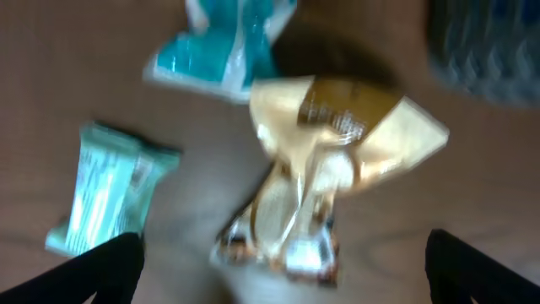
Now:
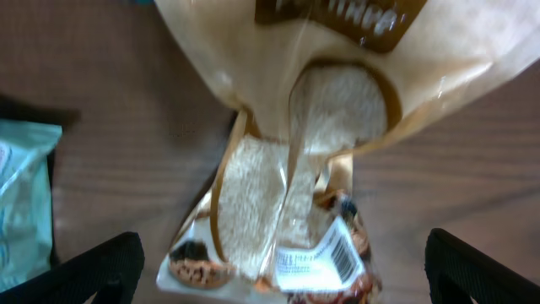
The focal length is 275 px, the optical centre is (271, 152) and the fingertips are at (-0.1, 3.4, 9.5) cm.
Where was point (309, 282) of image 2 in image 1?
[304, 261]
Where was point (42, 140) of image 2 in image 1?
[170, 163]
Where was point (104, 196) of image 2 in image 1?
[183, 201]
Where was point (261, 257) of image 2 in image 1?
[277, 246]
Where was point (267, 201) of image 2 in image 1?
[286, 214]
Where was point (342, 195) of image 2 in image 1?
[326, 216]
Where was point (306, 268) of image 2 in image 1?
[304, 252]
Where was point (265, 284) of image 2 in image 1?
[277, 263]
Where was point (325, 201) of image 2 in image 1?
[317, 216]
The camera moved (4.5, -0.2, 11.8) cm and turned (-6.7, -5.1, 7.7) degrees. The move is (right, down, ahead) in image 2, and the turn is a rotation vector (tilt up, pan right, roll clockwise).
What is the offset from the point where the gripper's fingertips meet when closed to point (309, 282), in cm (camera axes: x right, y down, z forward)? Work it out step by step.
Match in image 1: (304, 261)
Lens distortion: small
Without the rotation = (304, 261) rotated by (6.7, 5.1, -7.7) degrees = (339, 220)
Shift in y = 220 - 282 = -62 px
Pixels from centre = 220 - 152 = 68 px
Depth = (focal length * move down - pixels from centre * move ahead) / shift = (275 * (-0.2) - 68 * 11.8) / (-62) = (-55 - 802.4) / (-62) = -857.4 / (-62) = 13.8 cm
Right of the camera = (x - centre x) * depth / focal length = (309 - 271) * 13.8 / 275 = 1.9 cm
Down from the camera = (y - centre y) * depth / focal length = (282 - 152) * 13.8 / 275 = 6.5 cm
Offset = (right, down, depth) - fingertips = (1.9, 6.5, 13.8) - (-0.1, 3.4, 9.5) = (2.0, 3.1, 4.3) cm
Between the fingers? no
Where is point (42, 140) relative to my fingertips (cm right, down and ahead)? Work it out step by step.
Match in image 1: (170, 163)
Lens distortion: small
Without the rotation = (170, 163) rotated by (6.7, 5.1, -7.7) degrees = (197, 142)
Shift in x = 197 - 42 = 155 px
Pixels from centre = 197 - 271 = -74 px
Depth = (focal length * move right - pixels from centre * move ahead) / shift = (275 * 4.5 - (-74) * 11.8) / 155 = (1237.5 - (-873.2)) / 155 = 2110.7 / 155 = 13.6 cm
Right of the camera: about -11.5 cm
Down from the camera: about -0.6 cm
Offset = (right, down, depth) - fingertips = (-11.5, -0.6, 13.6) - (-0.1, 3.4, 9.5) = (-11.4, -4.0, 4.1) cm
Between the fingers? no
